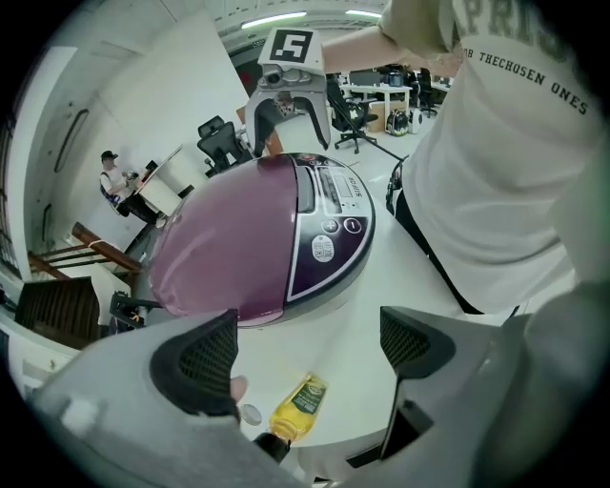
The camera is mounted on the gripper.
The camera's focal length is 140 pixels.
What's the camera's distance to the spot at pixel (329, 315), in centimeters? 26.6
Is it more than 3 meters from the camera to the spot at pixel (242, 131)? no
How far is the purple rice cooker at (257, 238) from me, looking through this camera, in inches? 4.6
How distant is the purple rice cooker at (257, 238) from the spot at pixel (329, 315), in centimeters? 23.0
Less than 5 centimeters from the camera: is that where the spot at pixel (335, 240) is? no
